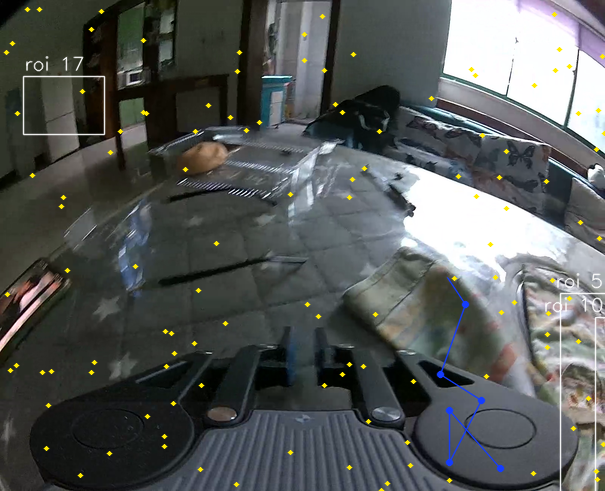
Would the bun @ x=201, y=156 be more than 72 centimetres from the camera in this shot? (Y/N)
N
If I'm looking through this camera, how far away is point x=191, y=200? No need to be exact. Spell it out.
thirty-one centimetres
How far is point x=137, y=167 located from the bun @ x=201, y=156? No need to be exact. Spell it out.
two hundred forty-seven centimetres
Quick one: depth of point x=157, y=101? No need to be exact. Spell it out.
two hundred twenty-six centimetres
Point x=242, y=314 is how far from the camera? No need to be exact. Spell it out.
nineteen centimetres
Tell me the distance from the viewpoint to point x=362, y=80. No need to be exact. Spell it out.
one hundred sixty-seven centimetres
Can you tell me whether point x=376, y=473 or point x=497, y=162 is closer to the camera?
point x=376, y=473
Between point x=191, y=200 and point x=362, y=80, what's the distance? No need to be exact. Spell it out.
one hundred ninety-two centimetres
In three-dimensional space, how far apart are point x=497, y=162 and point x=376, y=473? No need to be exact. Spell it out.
one hundred ninety-three centimetres
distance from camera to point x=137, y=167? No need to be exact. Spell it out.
two hundred twenty-two centimetres
